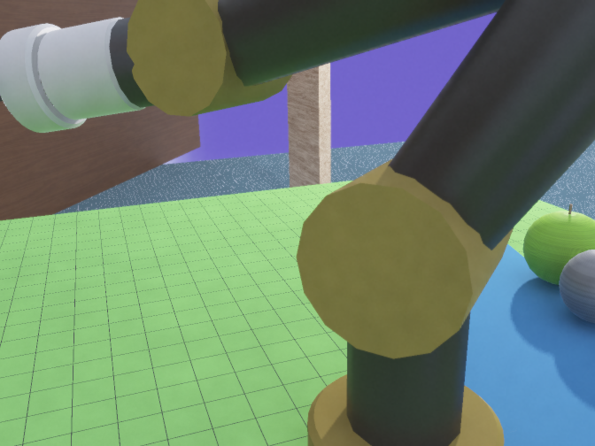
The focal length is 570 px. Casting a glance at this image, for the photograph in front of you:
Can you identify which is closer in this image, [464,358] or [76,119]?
[464,358]

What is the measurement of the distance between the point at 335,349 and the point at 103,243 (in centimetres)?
38.9

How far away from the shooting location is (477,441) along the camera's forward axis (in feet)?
1.07

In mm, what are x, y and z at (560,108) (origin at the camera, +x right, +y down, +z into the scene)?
(105, -46, 229)

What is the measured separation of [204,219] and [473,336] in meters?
0.45

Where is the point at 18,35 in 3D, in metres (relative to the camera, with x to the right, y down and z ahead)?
(-0.215, -0.144, 0.442)

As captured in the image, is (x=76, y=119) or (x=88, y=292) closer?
(x=76, y=119)

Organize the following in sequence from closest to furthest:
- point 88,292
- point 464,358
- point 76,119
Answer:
point 464,358, point 76,119, point 88,292

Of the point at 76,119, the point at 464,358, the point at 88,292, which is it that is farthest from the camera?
the point at 88,292

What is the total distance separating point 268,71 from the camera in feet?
1.25

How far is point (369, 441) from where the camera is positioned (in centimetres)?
32.6

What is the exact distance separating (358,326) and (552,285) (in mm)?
389

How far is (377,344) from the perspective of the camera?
28.6cm

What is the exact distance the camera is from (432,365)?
0.984 feet

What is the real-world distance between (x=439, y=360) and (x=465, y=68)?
148 millimetres

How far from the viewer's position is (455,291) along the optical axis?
0.26m

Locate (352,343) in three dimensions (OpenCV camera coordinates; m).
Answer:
(0.028, 0.062, 0.293)

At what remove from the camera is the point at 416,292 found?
0.27 meters

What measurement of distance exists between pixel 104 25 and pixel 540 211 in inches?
25.75

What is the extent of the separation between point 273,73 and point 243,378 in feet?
0.77

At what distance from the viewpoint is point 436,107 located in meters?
0.27

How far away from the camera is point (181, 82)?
402 mm
